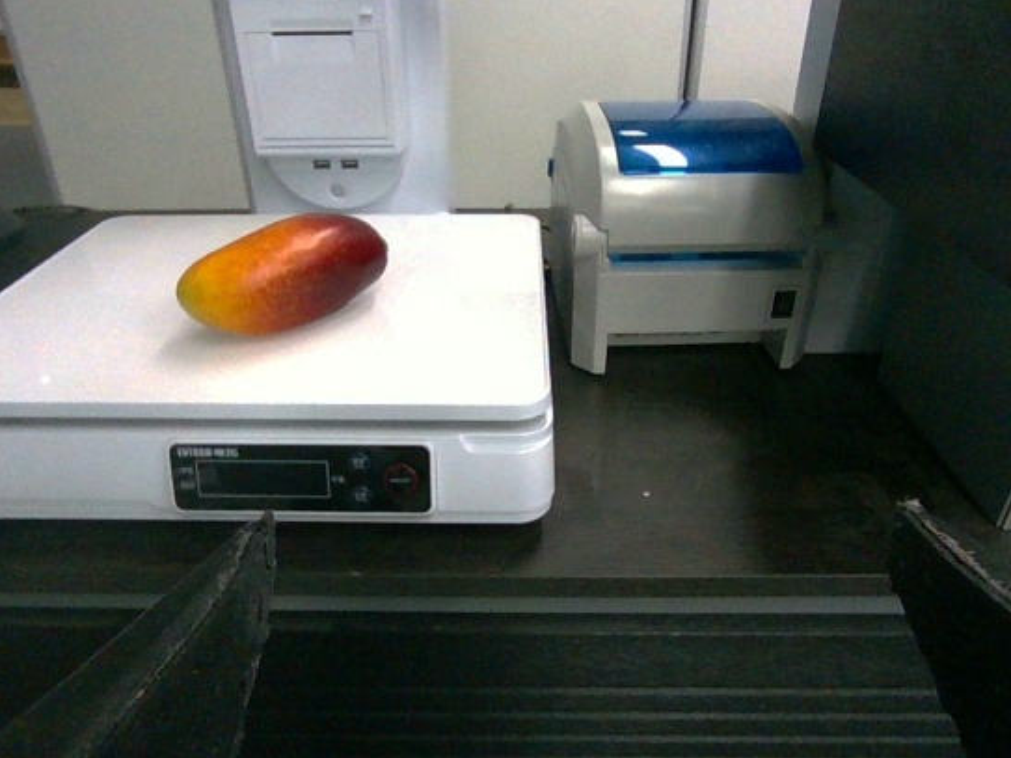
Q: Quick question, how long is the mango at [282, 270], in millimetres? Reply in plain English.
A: Based on the photo, the length of the mango at [282, 270] is estimated at 110 millimetres.
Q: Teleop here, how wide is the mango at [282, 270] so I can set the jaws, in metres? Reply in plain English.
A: The physical width of the mango at [282, 270] comes out to 0.058 metres.
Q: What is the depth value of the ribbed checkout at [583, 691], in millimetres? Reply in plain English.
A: The camera sees the ribbed checkout at [583, 691] at a depth of 419 millimetres.
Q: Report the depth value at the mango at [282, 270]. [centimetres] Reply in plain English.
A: The mango at [282, 270] lies at roughly 40.2 centimetres from the camera.
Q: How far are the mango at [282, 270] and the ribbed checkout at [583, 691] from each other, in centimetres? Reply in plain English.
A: The direct distance between the mango at [282, 270] and the ribbed checkout at [583, 691] works out to 28.3 centimetres.
